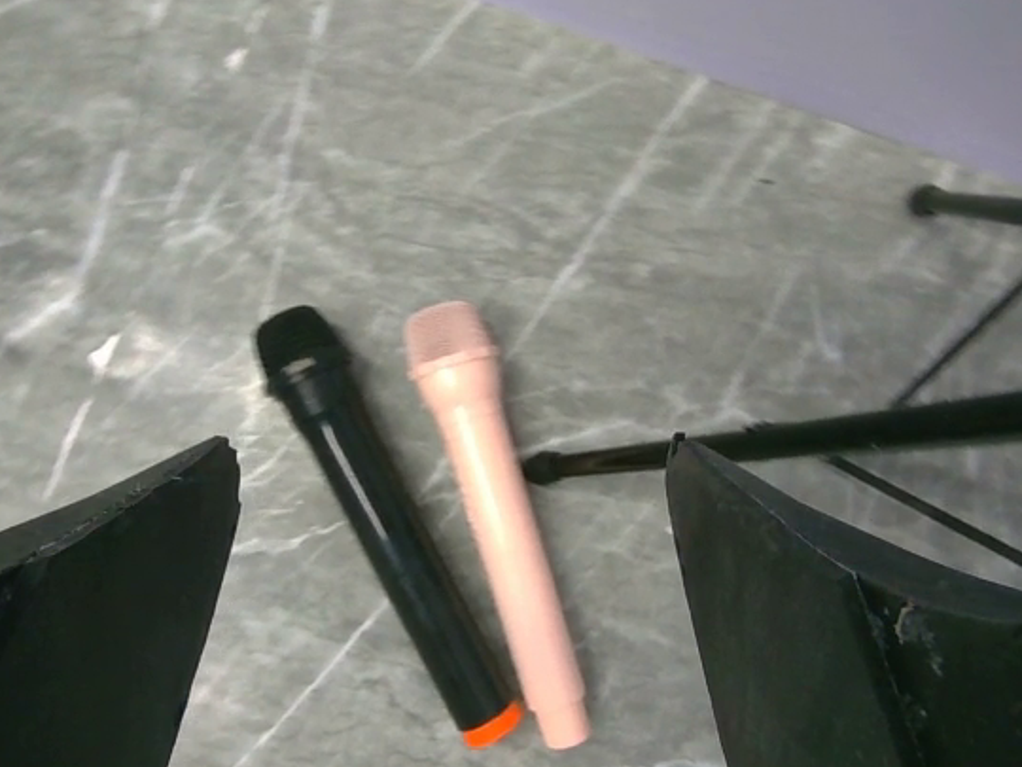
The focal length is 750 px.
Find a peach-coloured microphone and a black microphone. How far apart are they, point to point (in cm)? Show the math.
Peach-coloured microphone: pixel (449, 347), depth ~ 38.1 cm
Black microphone: pixel (305, 358), depth ~ 37.7 cm
Gap in the image plane ~ 7.3 cm
Depth gap = 38.1 - 37.7 = 0.4 cm
Total distance = sqrt(gap in the image plane**2 + depth gap**2) = sqrt(7.3**2 + 0.4**2) = 7.3 cm
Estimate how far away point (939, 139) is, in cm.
44.8
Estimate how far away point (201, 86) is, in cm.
45.1
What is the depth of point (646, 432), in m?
0.424
